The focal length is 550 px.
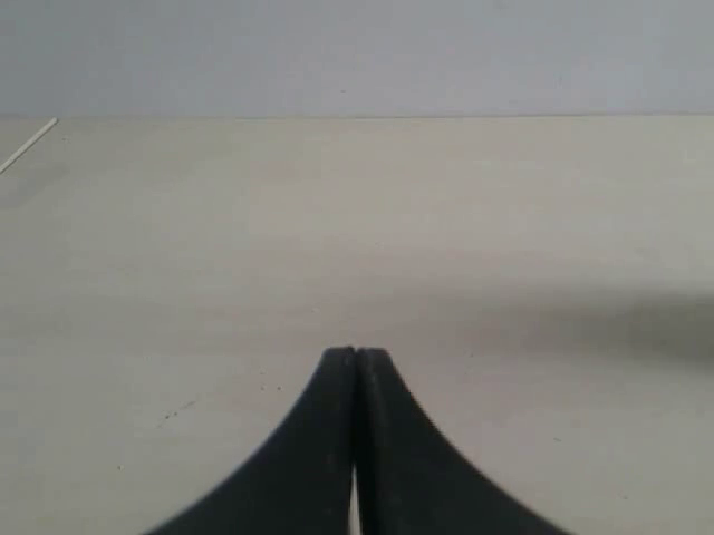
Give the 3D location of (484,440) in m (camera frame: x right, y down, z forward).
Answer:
(0.071, 0.109, 0.303)

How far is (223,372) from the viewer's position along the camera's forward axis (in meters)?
0.345

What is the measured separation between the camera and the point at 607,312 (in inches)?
15.12

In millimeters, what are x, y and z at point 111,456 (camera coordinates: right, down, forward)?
(-131, 115, 298)

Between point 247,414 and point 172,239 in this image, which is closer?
point 247,414

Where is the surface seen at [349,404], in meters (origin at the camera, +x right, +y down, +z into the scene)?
(-0.001, 0.027, 0.093)

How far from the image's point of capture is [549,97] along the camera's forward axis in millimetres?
652

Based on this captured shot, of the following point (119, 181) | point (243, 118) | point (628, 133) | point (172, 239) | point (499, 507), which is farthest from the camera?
point (243, 118)

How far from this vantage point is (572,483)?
0.282 m

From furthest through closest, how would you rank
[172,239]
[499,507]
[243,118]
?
[243,118] → [172,239] → [499,507]

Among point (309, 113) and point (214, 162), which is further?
point (309, 113)

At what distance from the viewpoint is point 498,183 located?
0.532 m

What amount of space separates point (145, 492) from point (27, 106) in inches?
22.43

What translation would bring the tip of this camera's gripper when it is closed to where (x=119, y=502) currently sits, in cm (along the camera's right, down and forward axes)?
(-11.9, 9.8, 15.8)

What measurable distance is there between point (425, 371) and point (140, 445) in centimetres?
16.9

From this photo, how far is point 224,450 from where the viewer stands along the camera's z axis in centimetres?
30.0

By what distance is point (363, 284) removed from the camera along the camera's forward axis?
41.2 cm

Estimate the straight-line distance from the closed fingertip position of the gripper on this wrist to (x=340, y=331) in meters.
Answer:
0.254

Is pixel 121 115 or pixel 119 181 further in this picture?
pixel 121 115

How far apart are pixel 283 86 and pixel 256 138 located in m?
0.075

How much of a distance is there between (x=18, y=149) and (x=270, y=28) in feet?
1.009

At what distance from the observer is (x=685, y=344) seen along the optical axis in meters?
0.357

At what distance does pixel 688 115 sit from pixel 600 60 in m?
0.134

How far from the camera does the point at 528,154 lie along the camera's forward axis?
582 millimetres

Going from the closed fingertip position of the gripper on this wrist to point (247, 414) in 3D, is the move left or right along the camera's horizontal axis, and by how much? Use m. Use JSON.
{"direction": "left", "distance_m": 0.064}

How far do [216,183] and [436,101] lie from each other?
11.15 inches

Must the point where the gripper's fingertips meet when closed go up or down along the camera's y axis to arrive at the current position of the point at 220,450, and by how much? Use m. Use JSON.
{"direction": "down", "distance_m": 0.081}
